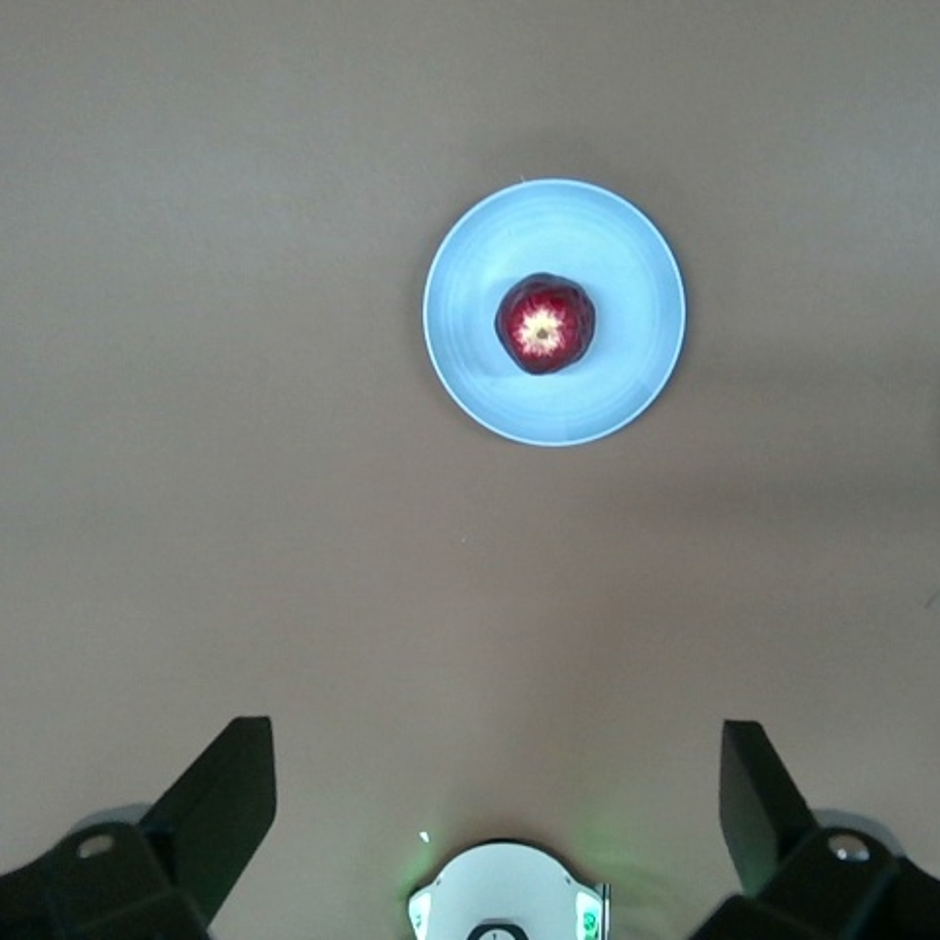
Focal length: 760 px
1. How far must you still advance to be level with the apple seen at (545,322)?
(a) 36.8 cm
(b) 24.7 cm
(c) 16.6 cm
a
2. What two moves in the plane normal to the approach direction would put the TCP in line with the apple seen at (545,322)?
(a) 1.0 cm right and 13.7 cm down
(b) 1.0 cm right and 13.7 cm up
b
